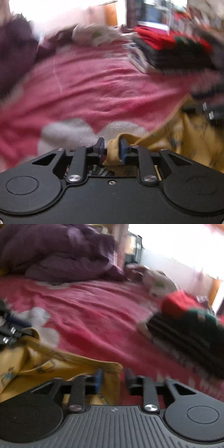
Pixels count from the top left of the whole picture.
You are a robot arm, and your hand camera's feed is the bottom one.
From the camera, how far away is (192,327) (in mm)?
190

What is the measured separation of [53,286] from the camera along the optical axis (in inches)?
19.09

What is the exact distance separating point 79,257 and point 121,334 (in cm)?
49.2

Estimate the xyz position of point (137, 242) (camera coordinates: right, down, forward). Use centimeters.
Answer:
(53.9, -199.4, 216.5)

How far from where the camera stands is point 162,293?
502 mm

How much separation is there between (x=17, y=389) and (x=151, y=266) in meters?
3.25

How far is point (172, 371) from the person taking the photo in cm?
18.8

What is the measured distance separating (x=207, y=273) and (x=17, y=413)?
355.5 centimetres

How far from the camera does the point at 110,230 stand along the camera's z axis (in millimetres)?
1542

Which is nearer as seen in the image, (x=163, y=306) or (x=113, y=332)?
(x=163, y=306)

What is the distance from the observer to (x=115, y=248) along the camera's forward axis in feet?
1.95

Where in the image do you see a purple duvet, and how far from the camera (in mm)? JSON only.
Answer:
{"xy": [49, 253], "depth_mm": 477}

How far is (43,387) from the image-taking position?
0.238ft

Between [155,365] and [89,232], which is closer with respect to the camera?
[155,365]

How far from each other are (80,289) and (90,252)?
240 millimetres

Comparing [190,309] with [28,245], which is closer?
[190,309]

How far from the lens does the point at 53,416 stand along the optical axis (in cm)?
4.6

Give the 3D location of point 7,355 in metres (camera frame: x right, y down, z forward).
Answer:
(-0.147, 0.026, 0.134)
